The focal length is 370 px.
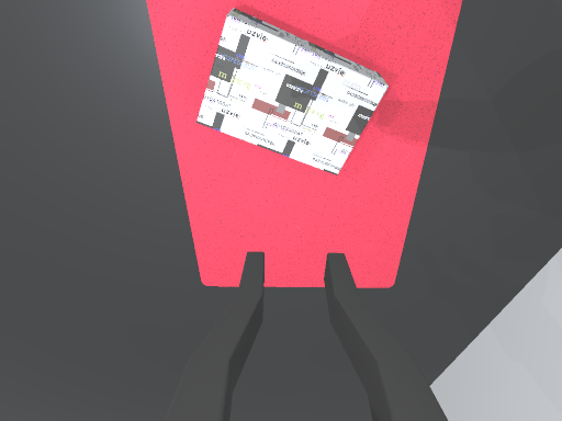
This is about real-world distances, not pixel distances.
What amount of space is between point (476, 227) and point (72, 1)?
0.446 m

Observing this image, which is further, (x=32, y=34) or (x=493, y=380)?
(x=493, y=380)

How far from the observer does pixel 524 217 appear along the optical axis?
40.7 centimetres

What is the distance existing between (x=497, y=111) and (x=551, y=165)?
0.090 metres

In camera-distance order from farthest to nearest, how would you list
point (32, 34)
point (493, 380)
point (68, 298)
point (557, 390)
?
1. point (493, 380)
2. point (557, 390)
3. point (68, 298)
4. point (32, 34)

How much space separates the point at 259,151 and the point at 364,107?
114 mm

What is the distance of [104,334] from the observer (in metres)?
0.549

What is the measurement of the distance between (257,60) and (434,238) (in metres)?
0.284

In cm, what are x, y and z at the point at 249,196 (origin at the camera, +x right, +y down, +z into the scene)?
(-3.4, -1.5, 39.9)

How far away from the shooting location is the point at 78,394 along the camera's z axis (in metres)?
0.652

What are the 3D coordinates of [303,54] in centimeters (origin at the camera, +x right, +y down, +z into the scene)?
(1.7, -11.7, 27.8)

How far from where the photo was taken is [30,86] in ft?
1.097

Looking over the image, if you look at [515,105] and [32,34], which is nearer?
[32,34]

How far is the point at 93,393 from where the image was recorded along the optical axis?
648 millimetres

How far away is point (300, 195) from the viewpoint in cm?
39.6

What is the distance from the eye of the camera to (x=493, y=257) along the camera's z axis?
1.449ft

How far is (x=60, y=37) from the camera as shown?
1.017 feet
